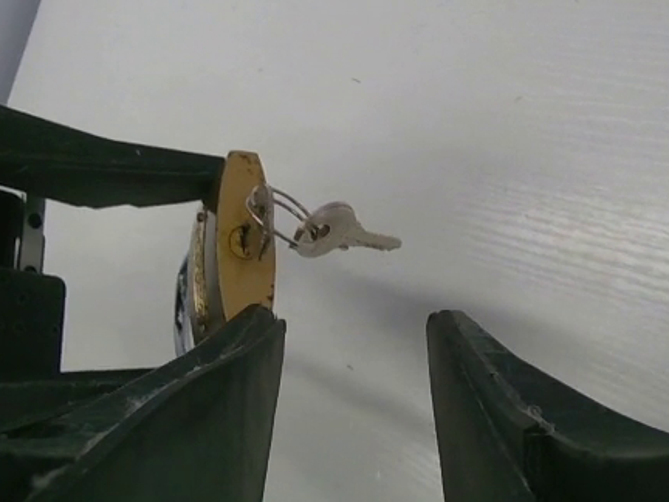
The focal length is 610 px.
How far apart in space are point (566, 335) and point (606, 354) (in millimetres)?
18

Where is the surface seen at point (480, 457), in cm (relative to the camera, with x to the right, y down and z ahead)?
(2.1, 3.0, 8.7)

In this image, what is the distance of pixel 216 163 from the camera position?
0.192m

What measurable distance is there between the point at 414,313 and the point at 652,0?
18.2 centimetres

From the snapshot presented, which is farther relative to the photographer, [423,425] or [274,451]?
[274,451]

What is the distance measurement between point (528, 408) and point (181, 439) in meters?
0.045

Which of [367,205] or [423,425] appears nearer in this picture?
[423,425]

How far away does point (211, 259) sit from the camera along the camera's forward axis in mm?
168

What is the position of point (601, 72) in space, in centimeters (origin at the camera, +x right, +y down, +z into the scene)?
(12.2, -8.2, 27.1)

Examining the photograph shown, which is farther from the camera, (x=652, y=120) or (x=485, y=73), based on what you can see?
(x=485, y=73)

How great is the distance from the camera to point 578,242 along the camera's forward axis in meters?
0.263

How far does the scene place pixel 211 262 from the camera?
16.8cm

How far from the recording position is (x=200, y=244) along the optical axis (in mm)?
179

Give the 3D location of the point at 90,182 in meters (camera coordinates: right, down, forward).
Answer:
(-0.076, -0.021, 0.192)

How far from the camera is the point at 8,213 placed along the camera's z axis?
221mm

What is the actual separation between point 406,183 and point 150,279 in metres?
0.225

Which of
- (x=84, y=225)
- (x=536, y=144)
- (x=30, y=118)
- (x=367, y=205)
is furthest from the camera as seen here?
(x=84, y=225)

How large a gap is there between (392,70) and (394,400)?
18.5 centimetres

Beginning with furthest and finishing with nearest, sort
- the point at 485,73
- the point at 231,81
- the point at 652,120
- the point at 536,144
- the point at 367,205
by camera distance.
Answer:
the point at 231,81, the point at 367,205, the point at 485,73, the point at 536,144, the point at 652,120

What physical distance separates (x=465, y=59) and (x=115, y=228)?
31.9 cm

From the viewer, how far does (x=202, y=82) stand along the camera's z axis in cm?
46.4

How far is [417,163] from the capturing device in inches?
12.84

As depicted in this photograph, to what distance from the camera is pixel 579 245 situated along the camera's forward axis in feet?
0.862
